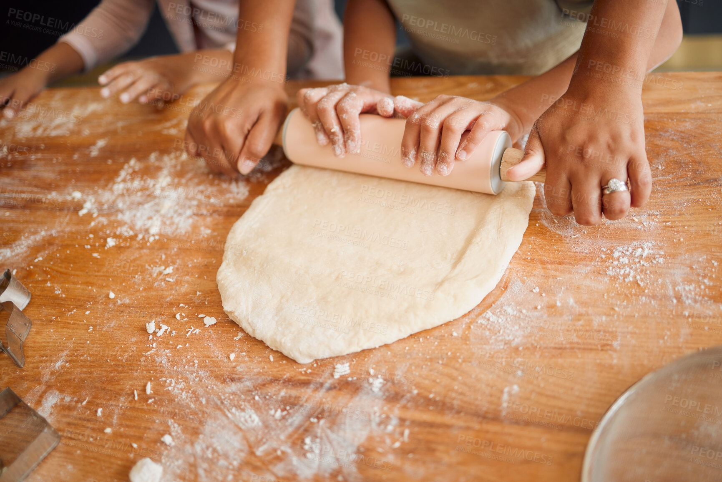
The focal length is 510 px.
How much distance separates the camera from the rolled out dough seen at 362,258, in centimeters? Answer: 46.6 cm.
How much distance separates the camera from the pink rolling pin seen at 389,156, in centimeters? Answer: 50.0 cm.
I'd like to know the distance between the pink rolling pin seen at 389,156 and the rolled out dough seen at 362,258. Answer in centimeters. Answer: 10.8 cm
